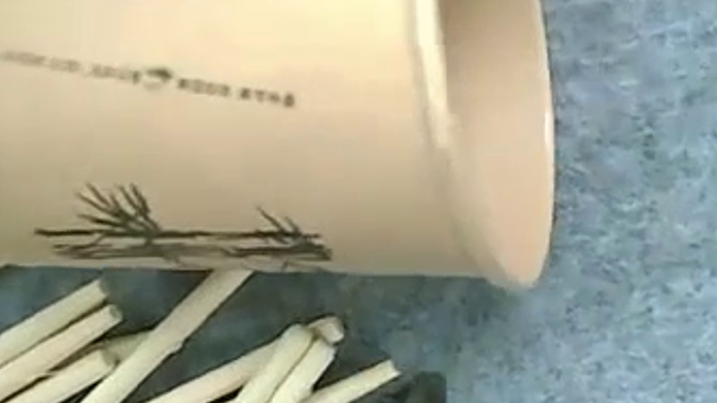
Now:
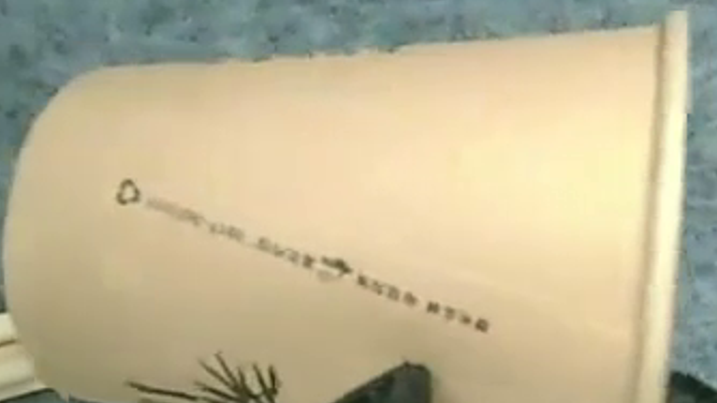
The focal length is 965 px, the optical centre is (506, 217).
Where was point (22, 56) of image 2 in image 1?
out of view
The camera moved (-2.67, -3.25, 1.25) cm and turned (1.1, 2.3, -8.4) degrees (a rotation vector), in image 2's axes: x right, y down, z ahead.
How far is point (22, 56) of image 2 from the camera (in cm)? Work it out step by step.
Match in image 1: out of view, so can't triangulate
Estimated depth: about 17.0 cm
